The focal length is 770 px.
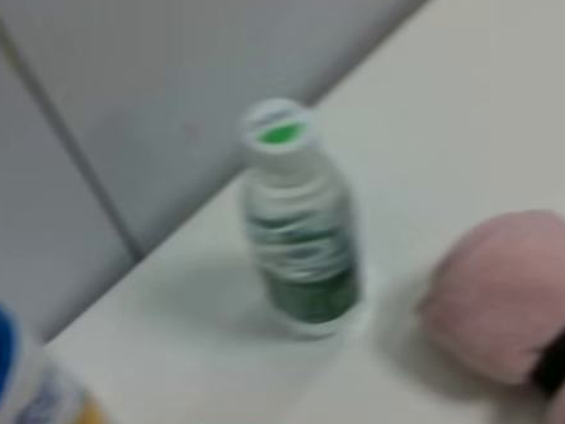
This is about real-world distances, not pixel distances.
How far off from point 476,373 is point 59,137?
309 mm

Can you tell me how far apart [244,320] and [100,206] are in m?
0.133

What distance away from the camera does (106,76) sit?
0.495 meters

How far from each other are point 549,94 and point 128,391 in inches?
15.67

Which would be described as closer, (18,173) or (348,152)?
(18,173)

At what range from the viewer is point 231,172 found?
65.7cm

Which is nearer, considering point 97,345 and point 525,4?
point 97,345

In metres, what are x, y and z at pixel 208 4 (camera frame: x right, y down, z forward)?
(-0.051, -0.143, 0.530)

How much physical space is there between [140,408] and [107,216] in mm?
142

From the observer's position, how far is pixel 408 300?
0.540 m

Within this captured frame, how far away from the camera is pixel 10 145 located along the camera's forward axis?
46.6 centimetres

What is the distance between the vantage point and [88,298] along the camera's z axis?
0.603 metres

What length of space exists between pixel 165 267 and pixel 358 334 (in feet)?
0.515

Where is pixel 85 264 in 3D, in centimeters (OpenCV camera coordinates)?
(-14.9, 4.0, 57.8)

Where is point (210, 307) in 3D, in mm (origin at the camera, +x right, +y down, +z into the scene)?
(-53, 70, 559)

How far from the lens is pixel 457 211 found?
1.890 ft

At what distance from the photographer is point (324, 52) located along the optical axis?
66.6 centimetres

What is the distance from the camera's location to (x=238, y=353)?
0.535 m

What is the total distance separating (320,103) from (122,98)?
0.211 metres

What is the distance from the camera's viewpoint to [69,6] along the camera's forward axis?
0.445m
